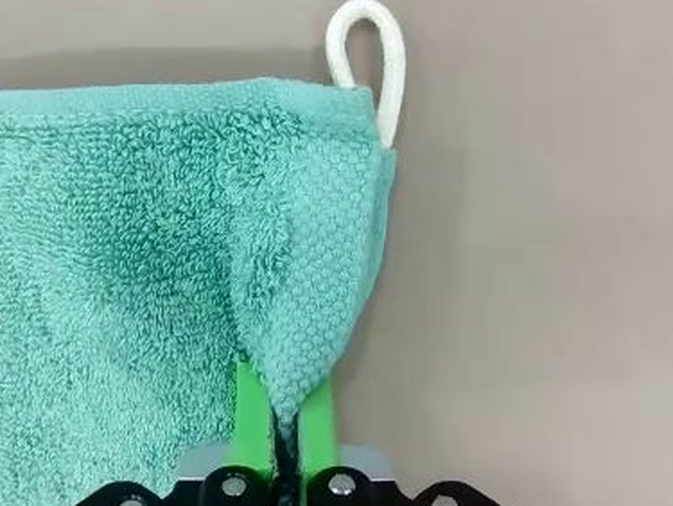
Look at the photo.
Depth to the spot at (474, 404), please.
~16.6 centimetres.
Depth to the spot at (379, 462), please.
~11.3 centimetres.
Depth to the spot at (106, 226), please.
~13.7 centimetres.
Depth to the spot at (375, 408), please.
~16.6 centimetres.
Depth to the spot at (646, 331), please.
~16.4 centimetres.
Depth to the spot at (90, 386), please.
~14.5 centimetres.
